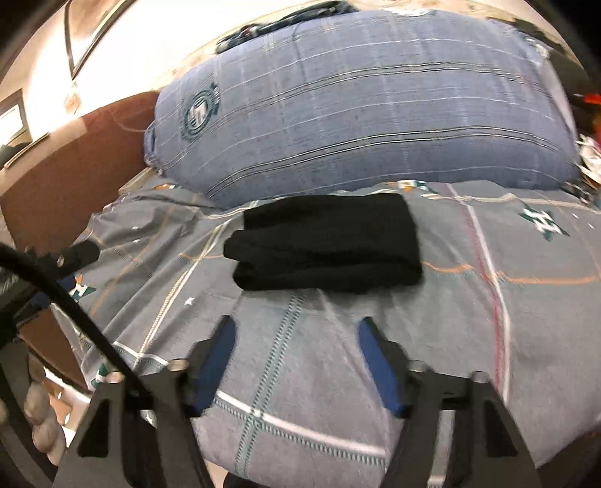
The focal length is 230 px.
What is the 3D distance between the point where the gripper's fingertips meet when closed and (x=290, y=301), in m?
0.12

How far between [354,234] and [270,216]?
0.12 m

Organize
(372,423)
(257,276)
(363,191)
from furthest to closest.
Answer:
(363,191) → (257,276) → (372,423)

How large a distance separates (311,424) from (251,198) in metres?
0.51

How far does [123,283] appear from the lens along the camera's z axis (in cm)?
36.4

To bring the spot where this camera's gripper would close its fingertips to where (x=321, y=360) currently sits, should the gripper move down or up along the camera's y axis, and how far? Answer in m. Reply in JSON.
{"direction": "down", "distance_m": 0.055}

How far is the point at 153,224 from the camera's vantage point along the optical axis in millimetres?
460

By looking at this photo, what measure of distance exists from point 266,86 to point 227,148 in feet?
0.60

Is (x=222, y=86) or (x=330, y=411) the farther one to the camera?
(x=222, y=86)

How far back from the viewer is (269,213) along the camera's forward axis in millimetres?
297

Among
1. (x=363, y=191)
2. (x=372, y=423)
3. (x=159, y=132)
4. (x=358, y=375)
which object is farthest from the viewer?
(x=159, y=132)

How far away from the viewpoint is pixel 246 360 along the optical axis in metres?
0.22

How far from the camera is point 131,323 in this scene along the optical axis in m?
0.31

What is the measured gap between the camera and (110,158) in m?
0.53

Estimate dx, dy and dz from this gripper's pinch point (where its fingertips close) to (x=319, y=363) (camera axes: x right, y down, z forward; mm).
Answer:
(19, 57, 64)

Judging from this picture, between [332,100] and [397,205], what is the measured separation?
299mm

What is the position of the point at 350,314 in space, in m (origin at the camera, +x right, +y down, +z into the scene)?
(0.051, 0.053, 0.214)

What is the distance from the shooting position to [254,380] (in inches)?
7.90

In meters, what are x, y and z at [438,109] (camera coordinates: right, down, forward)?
(0.284, -0.300, 0.327)

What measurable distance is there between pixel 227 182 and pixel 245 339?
43.7cm

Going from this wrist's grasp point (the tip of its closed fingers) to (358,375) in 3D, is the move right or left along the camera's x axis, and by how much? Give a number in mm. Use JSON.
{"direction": "right", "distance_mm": 51}

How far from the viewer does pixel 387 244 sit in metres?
0.22

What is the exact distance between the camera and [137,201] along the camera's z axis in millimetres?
501

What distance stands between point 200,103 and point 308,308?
59.5 cm

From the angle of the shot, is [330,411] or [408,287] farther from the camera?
[408,287]

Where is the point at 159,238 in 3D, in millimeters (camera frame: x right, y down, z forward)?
(-315, -46, 463)

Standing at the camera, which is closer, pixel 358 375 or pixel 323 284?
pixel 358 375
